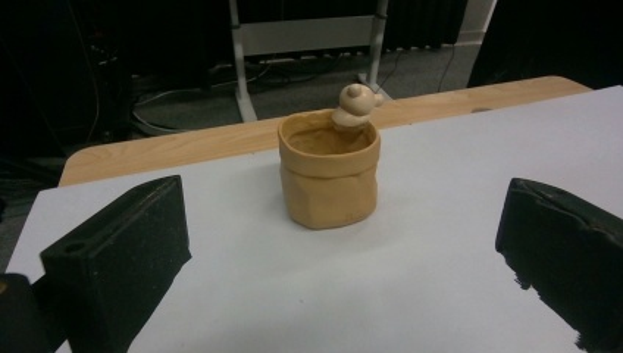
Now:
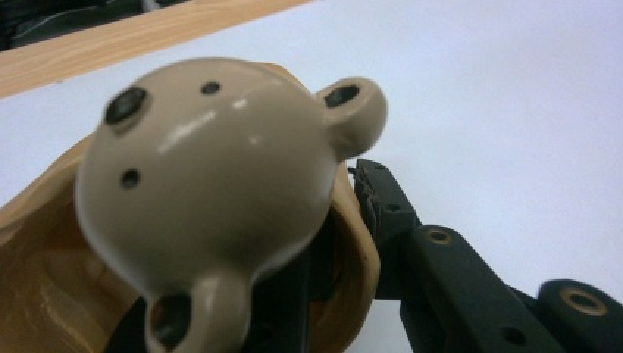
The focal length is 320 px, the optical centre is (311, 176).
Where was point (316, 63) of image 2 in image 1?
[410, 165]
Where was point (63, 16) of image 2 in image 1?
[175, 93]
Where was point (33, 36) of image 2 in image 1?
[149, 104]
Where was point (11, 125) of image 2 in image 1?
[230, 174]
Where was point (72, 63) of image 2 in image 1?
[250, 142]
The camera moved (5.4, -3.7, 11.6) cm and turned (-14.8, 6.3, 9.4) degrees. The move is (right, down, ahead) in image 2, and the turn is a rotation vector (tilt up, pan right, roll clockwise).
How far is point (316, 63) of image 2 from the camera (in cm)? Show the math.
In image 1: (410, 165)
Lens distortion: small
Without the rotation = (410, 165) rotated by (14.8, -6.3, -9.4) degrees = (366, 68)
Shift in x = 366 - 316 = 50 px
Pixels from centre = 366 - 311 = 55 px
Depth = (focal length * move right - pixels from centre * move ahead) / shift = (320 * 5.4 - 55 * 11.6) / 50 = (1728 - 638) / 50 = 1090 / 50 = 21.8 cm
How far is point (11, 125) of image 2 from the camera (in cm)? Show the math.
In image 1: (230, 174)
Lens distortion: small
Without the rotation = (230, 174) rotated by (14.8, -6.3, -9.4) degrees = (182, 106)
Shift in x = 182 - 11 = 171 px
Pixels from centre = 182 - 311 = -129 px
Depth = (focal length * move right - pixels from centre * move ahead) / shift = (320 * 5.4 - (-129) * 11.6) / 171 = (1728 - (-1496.4)) / 171 = 3224.4 / 171 = 18.9 cm
